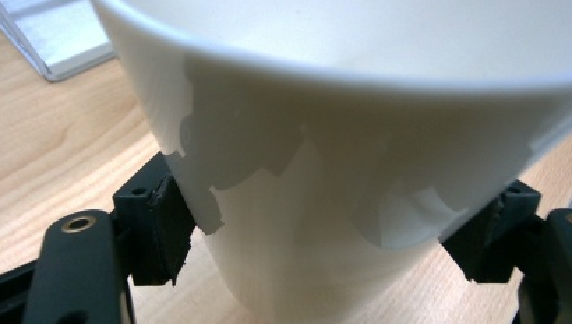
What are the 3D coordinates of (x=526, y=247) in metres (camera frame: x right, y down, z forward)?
(0.058, 0.021, 0.071)

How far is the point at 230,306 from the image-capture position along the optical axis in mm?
141

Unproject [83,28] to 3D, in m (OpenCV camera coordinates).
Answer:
(-0.163, -0.107, 0.243)

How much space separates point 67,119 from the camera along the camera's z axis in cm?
20.6

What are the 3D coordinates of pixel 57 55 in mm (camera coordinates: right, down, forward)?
(-168, -79, 223)

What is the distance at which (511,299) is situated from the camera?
0.146 metres

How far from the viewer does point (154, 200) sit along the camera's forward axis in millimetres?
72

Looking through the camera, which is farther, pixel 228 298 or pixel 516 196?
pixel 228 298

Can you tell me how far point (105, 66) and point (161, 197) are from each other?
0.218 m

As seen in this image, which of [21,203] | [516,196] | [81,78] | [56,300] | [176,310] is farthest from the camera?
[81,78]

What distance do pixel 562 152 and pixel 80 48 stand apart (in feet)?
1.161

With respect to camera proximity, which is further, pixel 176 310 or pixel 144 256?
pixel 176 310

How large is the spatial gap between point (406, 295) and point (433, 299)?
1.3 centimetres

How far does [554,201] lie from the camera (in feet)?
0.594

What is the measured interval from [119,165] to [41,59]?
0.348 feet

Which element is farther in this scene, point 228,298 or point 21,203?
point 21,203

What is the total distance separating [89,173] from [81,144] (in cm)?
2.6

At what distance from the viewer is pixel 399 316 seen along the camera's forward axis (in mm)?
141

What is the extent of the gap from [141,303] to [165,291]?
1.1 cm

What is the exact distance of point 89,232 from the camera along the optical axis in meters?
0.065

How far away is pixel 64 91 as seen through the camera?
0.222 meters

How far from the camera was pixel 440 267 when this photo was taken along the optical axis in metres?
0.155

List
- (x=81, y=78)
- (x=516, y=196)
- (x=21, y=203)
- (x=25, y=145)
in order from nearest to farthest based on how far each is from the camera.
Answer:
(x=516, y=196) → (x=21, y=203) → (x=25, y=145) → (x=81, y=78)
